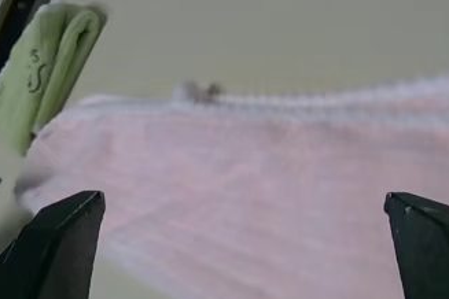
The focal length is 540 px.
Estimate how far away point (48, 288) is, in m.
0.091
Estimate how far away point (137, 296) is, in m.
0.329
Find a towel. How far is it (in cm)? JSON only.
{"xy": [30, 89], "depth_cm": 57.1}
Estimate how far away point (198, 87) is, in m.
0.369
